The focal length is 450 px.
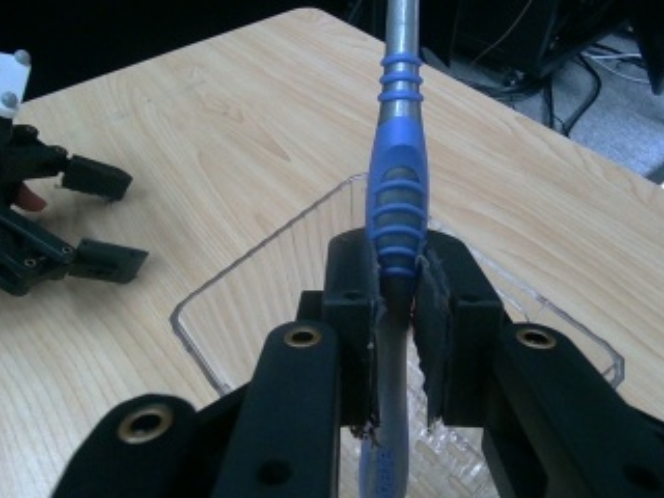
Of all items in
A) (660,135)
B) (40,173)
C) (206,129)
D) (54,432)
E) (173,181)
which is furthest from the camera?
(660,135)

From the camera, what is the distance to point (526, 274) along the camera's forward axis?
0.284m

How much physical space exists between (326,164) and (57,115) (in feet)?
0.857

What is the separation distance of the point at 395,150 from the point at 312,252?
92mm

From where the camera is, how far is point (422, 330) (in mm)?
89

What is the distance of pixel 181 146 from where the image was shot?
0.385 meters

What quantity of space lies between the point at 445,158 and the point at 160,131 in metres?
0.246

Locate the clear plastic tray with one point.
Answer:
(252, 274)

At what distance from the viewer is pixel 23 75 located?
0.235m

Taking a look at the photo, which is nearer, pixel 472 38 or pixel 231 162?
pixel 231 162

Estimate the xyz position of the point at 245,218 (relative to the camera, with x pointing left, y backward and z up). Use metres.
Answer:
(0.062, -0.327, 0.022)

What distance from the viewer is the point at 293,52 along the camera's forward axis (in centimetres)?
48.4

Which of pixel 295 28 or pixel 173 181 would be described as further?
pixel 295 28

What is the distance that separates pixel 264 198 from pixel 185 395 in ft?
0.507

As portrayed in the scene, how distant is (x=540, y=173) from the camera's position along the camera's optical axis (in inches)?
13.63

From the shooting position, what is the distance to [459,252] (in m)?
0.092

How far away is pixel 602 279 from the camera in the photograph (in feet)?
0.914

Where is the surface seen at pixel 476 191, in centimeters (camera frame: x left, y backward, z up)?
(-10.8, -33.4, 4.3)
